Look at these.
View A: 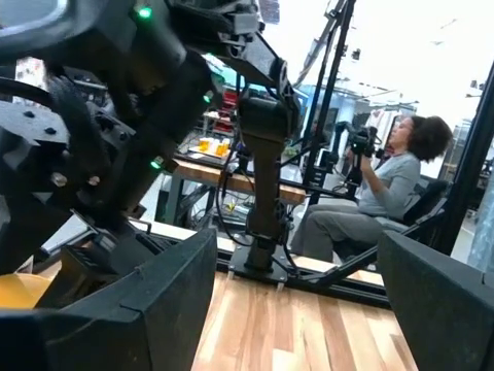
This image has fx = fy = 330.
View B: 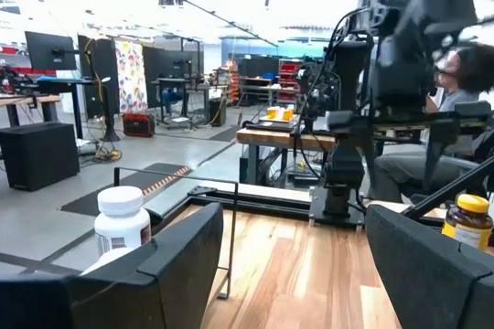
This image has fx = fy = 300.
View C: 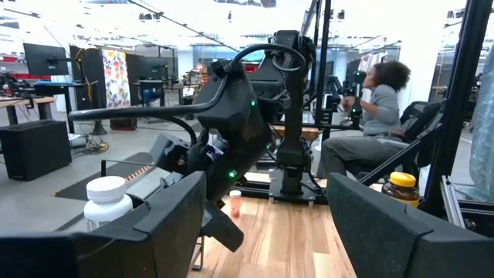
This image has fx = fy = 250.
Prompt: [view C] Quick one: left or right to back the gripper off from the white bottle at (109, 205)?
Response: right

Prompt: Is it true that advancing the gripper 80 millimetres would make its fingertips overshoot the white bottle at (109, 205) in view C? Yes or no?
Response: no

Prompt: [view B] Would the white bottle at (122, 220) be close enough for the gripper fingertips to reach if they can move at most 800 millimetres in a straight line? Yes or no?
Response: yes

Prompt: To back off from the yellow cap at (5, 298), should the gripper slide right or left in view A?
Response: right

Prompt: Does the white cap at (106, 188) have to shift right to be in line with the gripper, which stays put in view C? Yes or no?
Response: yes

